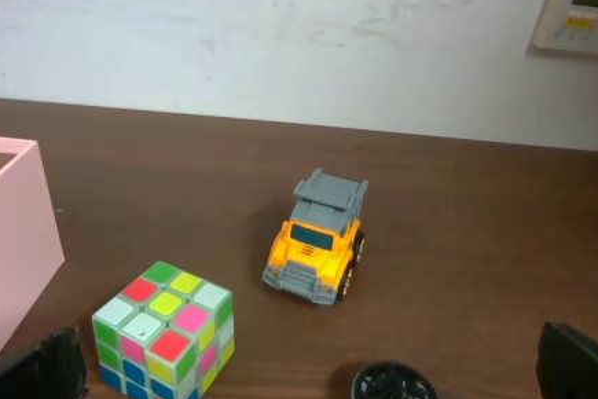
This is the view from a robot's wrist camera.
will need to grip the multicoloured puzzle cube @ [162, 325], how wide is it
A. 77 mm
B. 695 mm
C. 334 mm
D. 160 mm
A.
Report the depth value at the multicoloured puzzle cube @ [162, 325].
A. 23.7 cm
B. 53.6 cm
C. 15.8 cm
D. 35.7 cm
A.
